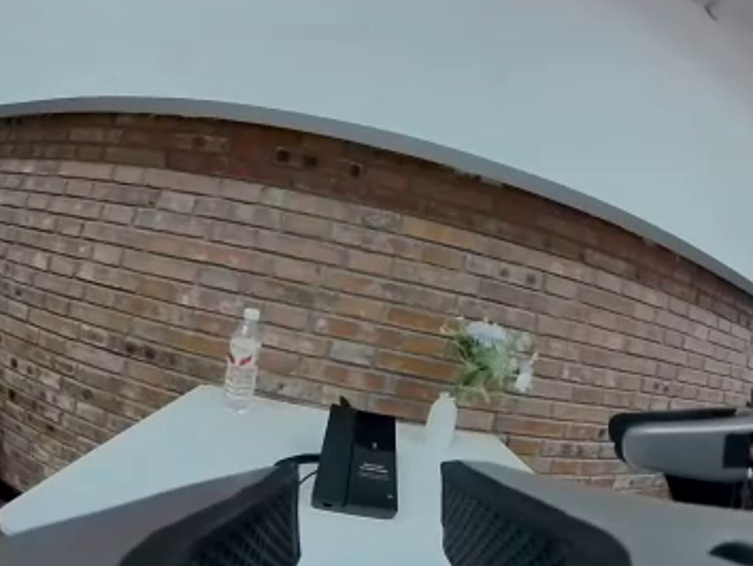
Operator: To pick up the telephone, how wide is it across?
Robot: roughly 118 mm
